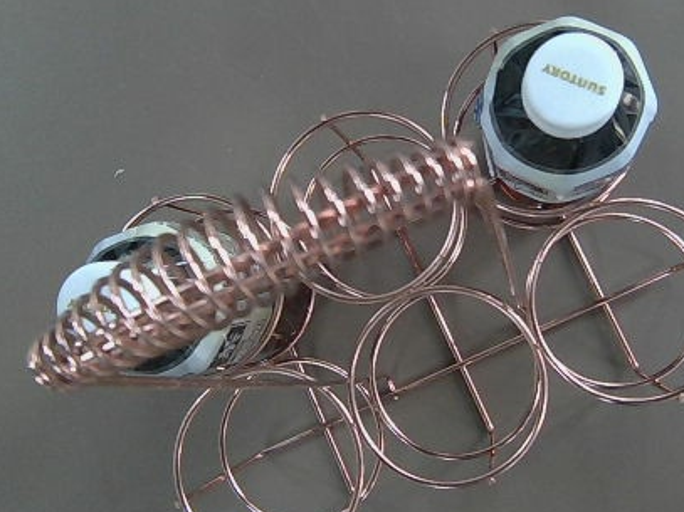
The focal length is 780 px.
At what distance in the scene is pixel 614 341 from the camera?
433mm

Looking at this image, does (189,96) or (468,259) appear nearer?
(468,259)

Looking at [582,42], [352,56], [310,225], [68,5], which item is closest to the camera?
[310,225]

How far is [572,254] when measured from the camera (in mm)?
440

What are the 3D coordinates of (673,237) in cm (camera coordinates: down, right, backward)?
(-1.0, 18.6, -42.9)

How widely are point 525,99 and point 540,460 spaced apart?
0.26 meters

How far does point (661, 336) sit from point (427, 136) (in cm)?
17.5

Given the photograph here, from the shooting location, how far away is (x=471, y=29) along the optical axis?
1.500ft

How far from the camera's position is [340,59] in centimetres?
47.2

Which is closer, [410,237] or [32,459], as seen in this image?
[410,237]

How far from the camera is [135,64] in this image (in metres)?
0.50

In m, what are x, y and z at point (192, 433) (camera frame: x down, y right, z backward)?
(0.107, -0.089, -0.478)

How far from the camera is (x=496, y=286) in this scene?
448 millimetres

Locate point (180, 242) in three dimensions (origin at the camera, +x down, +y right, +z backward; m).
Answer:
(-0.003, -0.031, -0.155)

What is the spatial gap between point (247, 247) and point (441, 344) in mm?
311

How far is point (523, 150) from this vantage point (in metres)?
0.27

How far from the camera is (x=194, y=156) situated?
19.17 inches

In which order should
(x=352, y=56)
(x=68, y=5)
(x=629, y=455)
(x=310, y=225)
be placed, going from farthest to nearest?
(x=68, y=5)
(x=352, y=56)
(x=629, y=455)
(x=310, y=225)

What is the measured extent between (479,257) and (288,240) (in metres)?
0.32

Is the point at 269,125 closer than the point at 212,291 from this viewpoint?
No

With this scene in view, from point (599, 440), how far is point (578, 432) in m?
0.01

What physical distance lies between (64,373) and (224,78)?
0.34m

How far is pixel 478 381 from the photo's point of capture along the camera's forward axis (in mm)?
446
